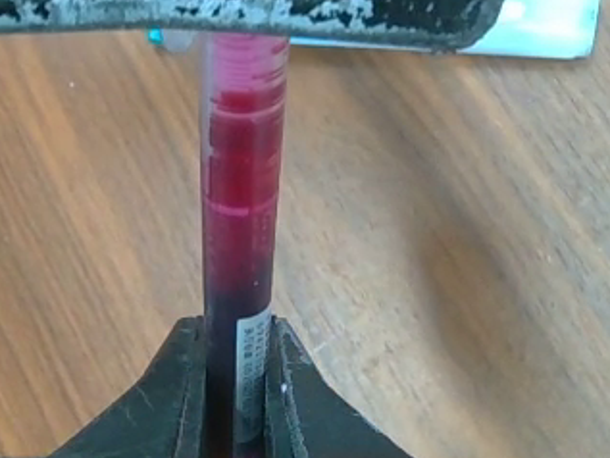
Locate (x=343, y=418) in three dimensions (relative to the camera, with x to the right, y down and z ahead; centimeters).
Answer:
(0.5, 2.4, 9.5)

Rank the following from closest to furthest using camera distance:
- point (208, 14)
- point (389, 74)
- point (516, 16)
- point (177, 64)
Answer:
point (208, 14) → point (516, 16) → point (389, 74) → point (177, 64)

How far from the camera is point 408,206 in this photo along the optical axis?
256 millimetres

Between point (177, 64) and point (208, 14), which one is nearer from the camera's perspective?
point (208, 14)

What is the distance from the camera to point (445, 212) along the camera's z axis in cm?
25.3

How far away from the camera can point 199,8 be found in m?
0.07

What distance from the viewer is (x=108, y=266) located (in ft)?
0.94

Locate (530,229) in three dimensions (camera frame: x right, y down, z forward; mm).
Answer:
(71, 0, 246)

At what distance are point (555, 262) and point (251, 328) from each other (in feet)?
0.53

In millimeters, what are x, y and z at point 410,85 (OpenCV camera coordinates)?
(35, -47, 256)

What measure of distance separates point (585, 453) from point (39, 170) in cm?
22.1

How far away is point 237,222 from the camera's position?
0.318 feet

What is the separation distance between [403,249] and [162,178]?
92 mm

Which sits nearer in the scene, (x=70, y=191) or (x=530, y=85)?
(x=530, y=85)

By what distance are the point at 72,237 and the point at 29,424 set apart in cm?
7.9

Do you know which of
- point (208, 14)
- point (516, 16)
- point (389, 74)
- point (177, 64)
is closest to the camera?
point (208, 14)

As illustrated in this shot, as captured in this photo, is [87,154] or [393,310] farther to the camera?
[87,154]

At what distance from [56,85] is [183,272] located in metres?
0.09

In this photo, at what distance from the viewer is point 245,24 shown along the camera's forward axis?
6.8 cm

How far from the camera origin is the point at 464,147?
0.825ft

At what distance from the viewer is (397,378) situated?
25.7 centimetres

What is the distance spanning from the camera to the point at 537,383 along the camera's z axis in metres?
0.25

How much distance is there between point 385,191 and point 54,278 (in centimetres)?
13.5
